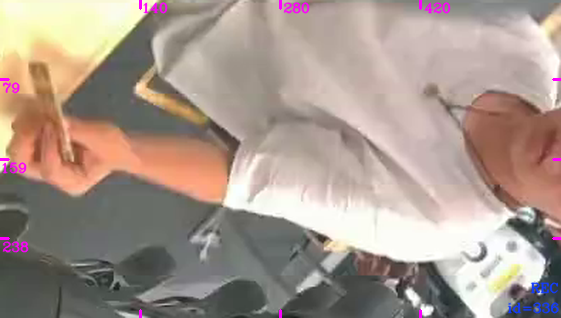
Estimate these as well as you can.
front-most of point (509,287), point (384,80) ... point (384,80)
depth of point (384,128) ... 33 inches
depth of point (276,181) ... 32 inches
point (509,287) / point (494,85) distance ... 39 inches
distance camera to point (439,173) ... 32 inches
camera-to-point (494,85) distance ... 33 inches
